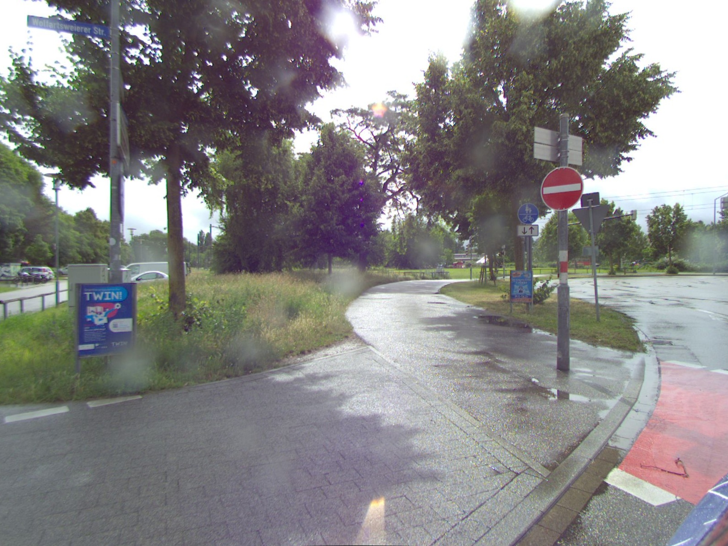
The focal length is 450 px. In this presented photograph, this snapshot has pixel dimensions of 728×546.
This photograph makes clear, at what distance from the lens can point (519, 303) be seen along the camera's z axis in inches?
593

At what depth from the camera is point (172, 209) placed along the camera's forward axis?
360 inches

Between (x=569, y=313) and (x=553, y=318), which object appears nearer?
(x=553, y=318)

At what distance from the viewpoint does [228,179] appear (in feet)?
36.9

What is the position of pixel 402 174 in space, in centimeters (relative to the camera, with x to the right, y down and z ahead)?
(138, -336, 1593)

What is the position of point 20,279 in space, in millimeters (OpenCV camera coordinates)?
(-27921, 520, 36496)

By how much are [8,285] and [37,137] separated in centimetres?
3306

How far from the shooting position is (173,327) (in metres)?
8.72

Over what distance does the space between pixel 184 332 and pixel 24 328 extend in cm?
355

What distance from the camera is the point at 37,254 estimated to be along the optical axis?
51.8 metres

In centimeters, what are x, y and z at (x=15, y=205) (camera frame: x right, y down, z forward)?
(-4851, -905, 6224)

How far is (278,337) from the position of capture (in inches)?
320

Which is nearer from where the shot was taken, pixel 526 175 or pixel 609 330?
pixel 609 330

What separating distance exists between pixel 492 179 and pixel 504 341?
6.40 m

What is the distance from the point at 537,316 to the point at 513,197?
226 inches

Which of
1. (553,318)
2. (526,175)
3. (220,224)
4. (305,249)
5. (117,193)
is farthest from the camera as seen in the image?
(220,224)

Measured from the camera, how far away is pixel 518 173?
12.8m

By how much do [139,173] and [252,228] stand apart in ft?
67.6

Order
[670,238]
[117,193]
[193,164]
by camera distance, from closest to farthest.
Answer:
[117,193] → [193,164] → [670,238]

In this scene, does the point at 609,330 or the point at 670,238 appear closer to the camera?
the point at 609,330

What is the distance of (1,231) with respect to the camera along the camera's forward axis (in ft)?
193

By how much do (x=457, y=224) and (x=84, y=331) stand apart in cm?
3058

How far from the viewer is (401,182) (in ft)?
50.9
